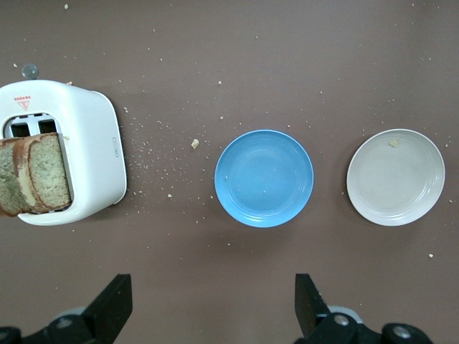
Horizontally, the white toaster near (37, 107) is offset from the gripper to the left.
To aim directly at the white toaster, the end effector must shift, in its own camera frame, up.
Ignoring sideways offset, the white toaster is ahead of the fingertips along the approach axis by 25 centimeters.
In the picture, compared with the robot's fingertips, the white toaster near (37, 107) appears higher.
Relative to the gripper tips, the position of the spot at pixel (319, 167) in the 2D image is higher.
